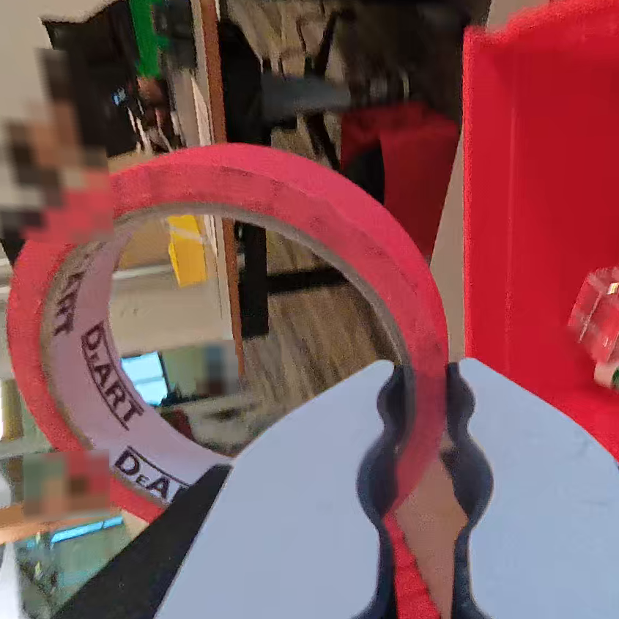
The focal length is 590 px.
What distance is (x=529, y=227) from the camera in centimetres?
31.8

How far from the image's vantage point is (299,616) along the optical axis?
0.067 meters

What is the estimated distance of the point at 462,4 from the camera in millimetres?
1741

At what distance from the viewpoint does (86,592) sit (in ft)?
0.245

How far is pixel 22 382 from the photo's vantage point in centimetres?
14.5

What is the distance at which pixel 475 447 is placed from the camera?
0.093 meters
